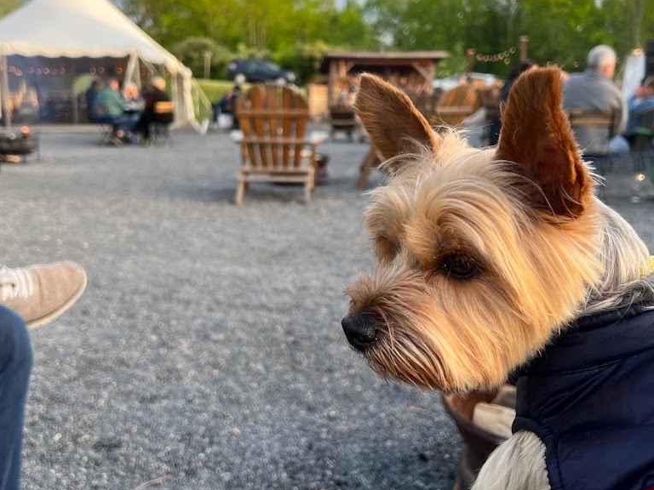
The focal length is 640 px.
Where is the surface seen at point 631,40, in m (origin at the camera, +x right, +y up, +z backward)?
(25.05, 16.87, -51.73)

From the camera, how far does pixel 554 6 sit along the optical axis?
54.6m

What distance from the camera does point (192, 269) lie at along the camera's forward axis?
628 cm

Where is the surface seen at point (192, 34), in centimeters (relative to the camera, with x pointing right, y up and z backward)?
(-1363, 2129, -6310)

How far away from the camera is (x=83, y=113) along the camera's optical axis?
2945 cm

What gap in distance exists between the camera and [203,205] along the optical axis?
31.6ft

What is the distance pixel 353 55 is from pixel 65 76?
14512 millimetres

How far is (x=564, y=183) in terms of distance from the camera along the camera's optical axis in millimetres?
1509

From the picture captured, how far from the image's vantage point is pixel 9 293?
7.77ft

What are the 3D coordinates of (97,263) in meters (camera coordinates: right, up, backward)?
(-2.32, -0.18, -6.44)

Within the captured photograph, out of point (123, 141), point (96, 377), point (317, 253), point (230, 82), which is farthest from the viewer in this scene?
point (230, 82)

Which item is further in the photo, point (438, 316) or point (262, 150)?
point (262, 150)

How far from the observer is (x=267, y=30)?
67541 mm

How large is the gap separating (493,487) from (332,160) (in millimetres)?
14254

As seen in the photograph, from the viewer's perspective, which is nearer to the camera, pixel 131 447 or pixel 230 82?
pixel 131 447

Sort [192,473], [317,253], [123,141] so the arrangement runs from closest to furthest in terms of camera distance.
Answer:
[192,473] < [317,253] < [123,141]

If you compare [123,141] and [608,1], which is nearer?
[123,141]

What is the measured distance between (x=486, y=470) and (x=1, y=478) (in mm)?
1489

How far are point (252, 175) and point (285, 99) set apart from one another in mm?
1398

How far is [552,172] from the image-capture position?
1.53 meters

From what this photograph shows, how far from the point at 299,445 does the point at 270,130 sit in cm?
679

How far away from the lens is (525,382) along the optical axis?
1.72 meters

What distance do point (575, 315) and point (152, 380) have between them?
9.57 ft
